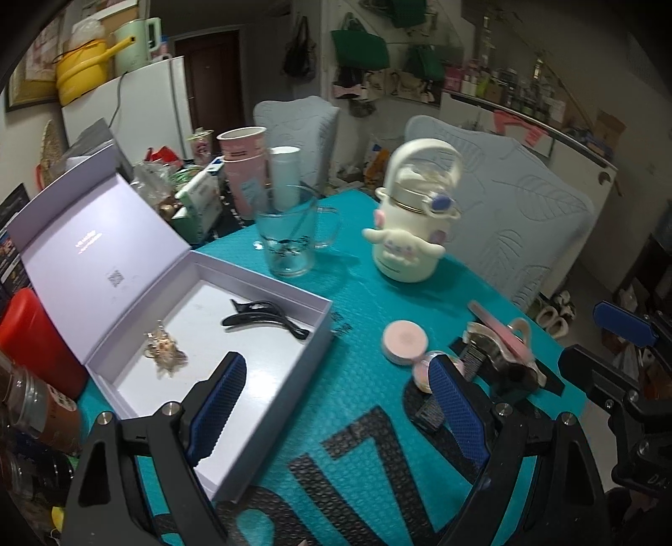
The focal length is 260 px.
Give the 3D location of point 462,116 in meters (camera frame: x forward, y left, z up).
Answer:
(1.204, -0.791, 1.044)

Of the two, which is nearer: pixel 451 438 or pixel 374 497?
pixel 374 497

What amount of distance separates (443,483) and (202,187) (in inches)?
22.08

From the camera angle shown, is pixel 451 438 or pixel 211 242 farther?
pixel 211 242

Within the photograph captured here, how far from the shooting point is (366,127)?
6.321 feet

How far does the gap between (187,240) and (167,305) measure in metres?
0.157

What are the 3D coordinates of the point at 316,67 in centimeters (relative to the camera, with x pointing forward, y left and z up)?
(150.6, 14.5, 171.8)

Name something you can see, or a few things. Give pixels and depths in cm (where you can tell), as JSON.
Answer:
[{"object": "red container", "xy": [32, 336]}, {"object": "white character bottle", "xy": [414, 219], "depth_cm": 28.1}, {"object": "glass mug", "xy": [290, 242]}, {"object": "pink round compact", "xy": [405, 340], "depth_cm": 27.1}, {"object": "open lilac box", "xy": [269, 397]}, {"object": "gold brooch", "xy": [165, 351], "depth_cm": 24.0}]

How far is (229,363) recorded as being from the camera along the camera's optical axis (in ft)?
0.319

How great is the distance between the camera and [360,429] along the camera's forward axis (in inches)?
8.74

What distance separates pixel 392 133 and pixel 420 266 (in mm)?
2207

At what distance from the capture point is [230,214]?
0.507m

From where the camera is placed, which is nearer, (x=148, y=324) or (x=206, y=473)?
(x=206, y=473)

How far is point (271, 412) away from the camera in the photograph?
19.0 centimetres

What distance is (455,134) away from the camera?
456mm

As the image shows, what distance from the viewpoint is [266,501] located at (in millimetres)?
166

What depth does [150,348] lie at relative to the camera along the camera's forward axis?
23.9 centimetres

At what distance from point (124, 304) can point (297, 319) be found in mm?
225
